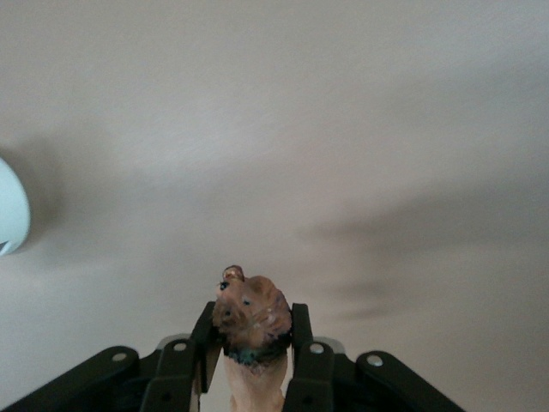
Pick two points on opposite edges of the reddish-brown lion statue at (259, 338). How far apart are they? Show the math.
Real span ≈ 2.4 cm
Edge pixels: (224, 338), (287, 338)
Span in the image = 287 - 224 = 63 px
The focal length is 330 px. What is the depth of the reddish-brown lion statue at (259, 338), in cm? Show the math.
Depth = focal length · real span / span in the image = 330 · 2.4 / 63 = 12.6 cm
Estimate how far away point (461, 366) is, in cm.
27.2
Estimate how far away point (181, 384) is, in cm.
9.0
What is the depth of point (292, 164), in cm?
25.9
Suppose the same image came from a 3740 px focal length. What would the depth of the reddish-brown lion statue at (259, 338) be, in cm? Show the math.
Depth = focal length · real span / span in the image = 3740 · 2.4 / 63 = 142.5 cm
